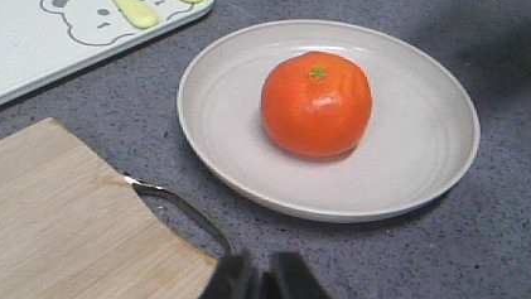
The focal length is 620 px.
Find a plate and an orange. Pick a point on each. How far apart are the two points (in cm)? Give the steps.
Plate: pixel (416, 146), depth ≈ 42.2 cm
Orange: pixel (315, 95), depth ≈ 37.3 cm
Offset across the image ≈ 7.9 cm
Depth offset = 42.2 - 37.3 = 4.9 cm
Total distance = sqrt(offset across the image^2 + depth offset^2) = sqrt(7.9^2 + 4.9^2) = 9.3 cm
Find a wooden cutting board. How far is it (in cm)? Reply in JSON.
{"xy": [10, 265], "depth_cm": 31.4}
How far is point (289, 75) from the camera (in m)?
0.386
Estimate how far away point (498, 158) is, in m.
0.422
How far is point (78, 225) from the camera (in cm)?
33.5
